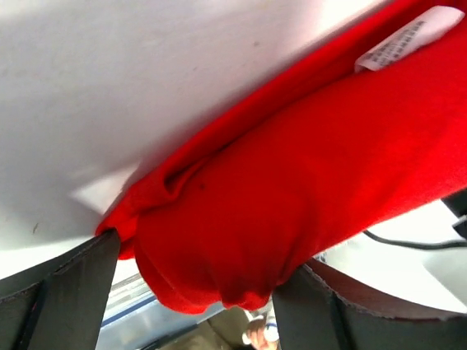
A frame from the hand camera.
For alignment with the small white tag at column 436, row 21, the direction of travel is right.
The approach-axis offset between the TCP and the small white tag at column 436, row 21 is 3.5 cm.
